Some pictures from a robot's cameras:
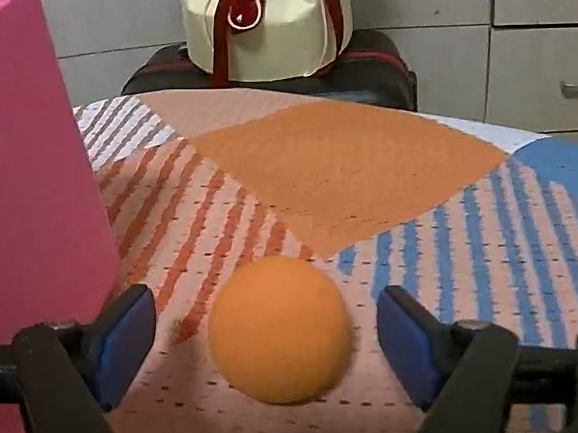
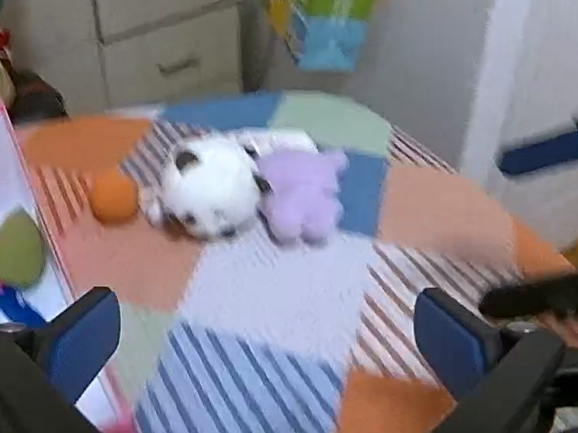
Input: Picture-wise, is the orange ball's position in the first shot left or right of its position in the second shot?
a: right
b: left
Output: a
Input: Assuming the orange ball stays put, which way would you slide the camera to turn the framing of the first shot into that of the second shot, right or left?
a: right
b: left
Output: a
